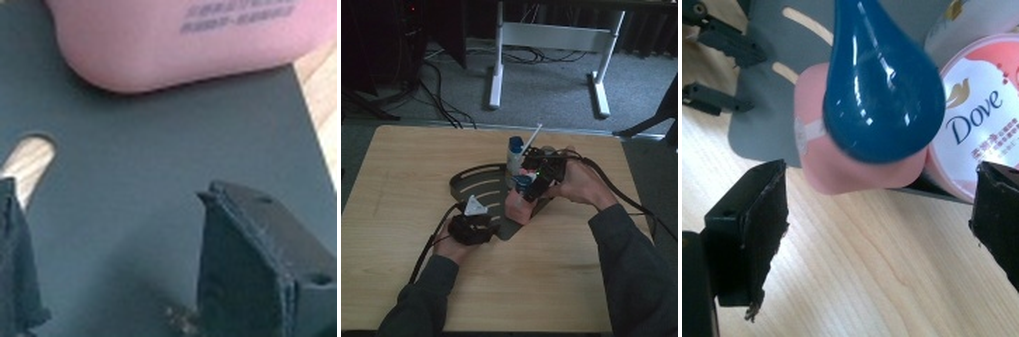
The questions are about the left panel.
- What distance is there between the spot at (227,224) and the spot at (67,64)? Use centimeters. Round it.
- about 7 centimeters
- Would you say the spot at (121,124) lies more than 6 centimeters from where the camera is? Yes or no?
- yes
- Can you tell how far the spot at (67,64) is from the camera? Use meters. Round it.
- about 0.13 meters
